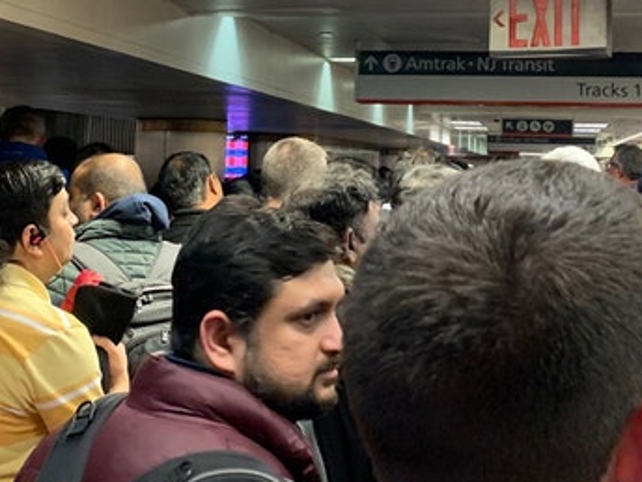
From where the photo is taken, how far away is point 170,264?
10.5ft

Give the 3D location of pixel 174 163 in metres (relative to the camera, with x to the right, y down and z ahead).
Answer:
(-0.68, -0.37, 3.93)

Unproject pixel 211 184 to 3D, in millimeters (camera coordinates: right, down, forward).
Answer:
(-539, -286, 4161)

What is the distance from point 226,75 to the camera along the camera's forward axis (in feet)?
23.2

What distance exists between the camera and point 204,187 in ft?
12.9

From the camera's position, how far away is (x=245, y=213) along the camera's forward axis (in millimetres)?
1732

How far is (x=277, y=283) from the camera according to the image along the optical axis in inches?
64.7

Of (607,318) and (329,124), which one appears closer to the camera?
(607,318)

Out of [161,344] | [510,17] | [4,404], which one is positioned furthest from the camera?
[510,17]

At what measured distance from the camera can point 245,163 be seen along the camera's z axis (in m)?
15.8

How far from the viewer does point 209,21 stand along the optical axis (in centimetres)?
671

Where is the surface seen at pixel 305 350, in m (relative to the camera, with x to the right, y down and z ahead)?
(-0.03, 0.21, 1.65)

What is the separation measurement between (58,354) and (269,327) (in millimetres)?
603

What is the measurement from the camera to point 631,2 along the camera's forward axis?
5781mm

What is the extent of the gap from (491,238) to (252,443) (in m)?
0.82

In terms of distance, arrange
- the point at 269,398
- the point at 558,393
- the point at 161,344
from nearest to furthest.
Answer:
the point at 558,393 → the point at 269,398 → the point at 161,344

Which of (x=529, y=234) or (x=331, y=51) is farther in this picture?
(x=331, y=51)

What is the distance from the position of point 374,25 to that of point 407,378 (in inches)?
264

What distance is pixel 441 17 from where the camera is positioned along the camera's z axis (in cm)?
654

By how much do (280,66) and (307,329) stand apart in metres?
6.92

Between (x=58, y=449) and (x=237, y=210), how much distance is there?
588 mm

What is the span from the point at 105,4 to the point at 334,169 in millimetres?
2794
